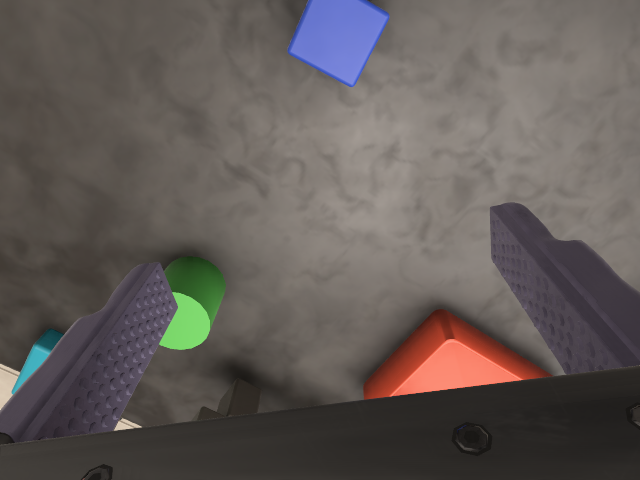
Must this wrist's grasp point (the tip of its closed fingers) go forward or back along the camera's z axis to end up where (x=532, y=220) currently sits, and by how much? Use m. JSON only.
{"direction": "back", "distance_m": 0.026}

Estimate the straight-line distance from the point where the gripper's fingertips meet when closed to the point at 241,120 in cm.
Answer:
23.8

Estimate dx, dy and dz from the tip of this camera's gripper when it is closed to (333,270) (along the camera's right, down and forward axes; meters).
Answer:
(0.011, 0.022, 0.265)

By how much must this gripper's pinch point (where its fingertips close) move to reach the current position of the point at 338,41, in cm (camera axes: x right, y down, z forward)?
(1.1, -13.3, 13.2)

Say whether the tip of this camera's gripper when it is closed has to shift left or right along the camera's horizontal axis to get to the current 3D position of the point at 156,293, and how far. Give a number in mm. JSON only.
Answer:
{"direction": "left", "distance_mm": 55}

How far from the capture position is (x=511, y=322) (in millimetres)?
438

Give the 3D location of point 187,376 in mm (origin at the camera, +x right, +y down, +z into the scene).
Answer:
(-143, 147, 482)

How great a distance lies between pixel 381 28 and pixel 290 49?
5.9 cm

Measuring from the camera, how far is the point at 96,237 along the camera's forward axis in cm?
40.9

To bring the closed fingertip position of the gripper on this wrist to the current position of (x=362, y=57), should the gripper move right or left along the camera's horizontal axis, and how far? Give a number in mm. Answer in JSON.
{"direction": "right", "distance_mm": 26}

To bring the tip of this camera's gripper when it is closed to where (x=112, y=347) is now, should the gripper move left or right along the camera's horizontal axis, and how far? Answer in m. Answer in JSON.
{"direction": "left", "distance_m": 0.057}

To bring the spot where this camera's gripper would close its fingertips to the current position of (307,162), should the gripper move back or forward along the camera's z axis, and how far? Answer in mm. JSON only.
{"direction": "forward", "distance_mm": 219}

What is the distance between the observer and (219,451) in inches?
2.40

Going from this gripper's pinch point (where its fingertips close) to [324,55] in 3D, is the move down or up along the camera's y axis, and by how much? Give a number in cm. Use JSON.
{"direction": "up", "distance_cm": 12.6}

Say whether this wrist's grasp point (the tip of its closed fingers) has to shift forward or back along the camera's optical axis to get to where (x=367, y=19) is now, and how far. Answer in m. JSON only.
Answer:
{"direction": "forward", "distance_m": 0.126}

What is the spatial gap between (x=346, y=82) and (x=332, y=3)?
47 mm

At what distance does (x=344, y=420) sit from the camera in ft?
0.202

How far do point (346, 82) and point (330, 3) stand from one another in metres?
0.048

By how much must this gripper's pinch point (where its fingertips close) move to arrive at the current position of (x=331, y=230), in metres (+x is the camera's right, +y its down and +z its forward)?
(0.009, -0.015, 0.247)

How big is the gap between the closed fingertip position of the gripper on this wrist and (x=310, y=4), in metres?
0.196
